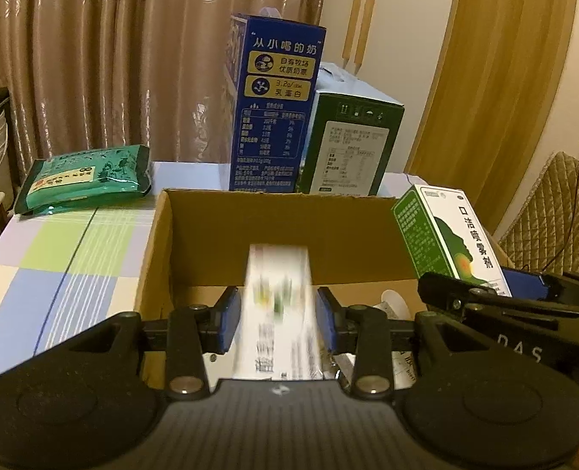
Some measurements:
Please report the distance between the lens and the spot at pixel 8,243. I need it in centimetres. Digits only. 30.4
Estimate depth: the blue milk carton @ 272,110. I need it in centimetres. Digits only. 34.1
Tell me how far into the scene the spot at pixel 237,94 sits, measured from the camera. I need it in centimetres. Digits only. 32.0
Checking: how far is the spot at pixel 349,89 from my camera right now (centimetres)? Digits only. 36.8
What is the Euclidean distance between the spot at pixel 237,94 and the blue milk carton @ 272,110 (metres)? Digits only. 0.044
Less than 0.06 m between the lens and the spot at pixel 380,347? nope
